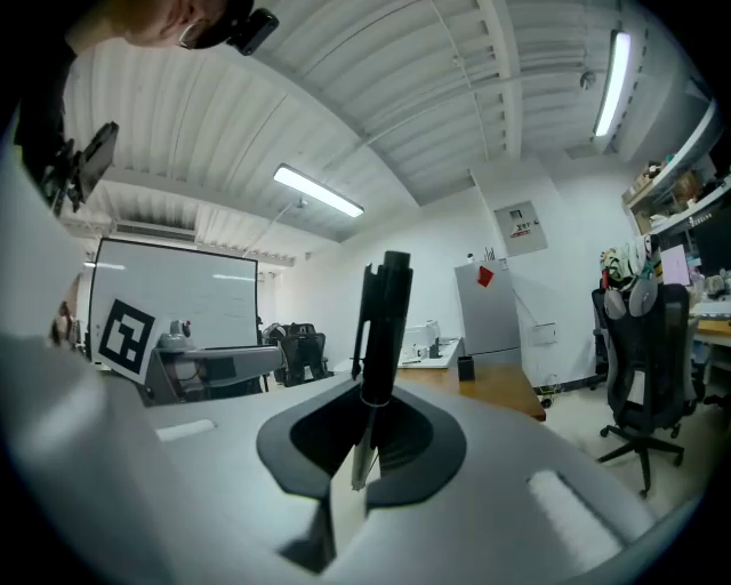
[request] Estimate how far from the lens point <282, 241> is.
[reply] 327.2 centimeters.
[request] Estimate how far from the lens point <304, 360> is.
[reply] 179.8 centimeters.
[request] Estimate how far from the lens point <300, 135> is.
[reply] 123.4 centimeters.
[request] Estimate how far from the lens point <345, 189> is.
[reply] 211.4 centimeters.
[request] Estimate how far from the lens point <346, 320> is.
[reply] 308.4 centimeters.
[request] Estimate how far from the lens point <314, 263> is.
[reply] 379.1 centimeters.
